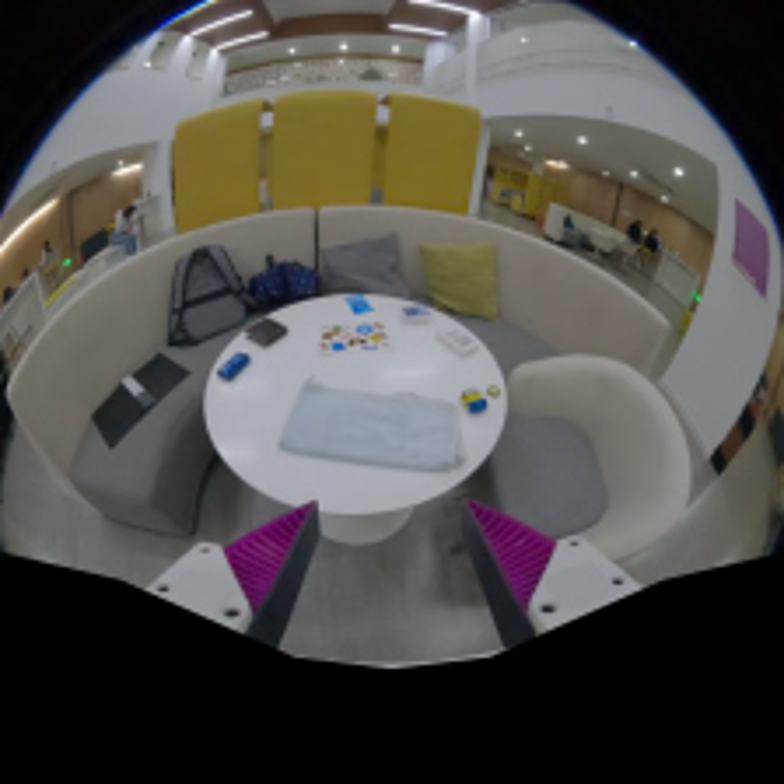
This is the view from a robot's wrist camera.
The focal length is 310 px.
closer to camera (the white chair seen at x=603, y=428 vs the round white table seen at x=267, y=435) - the round white table
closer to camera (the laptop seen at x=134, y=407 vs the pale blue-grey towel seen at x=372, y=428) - the pale blue-grey towel
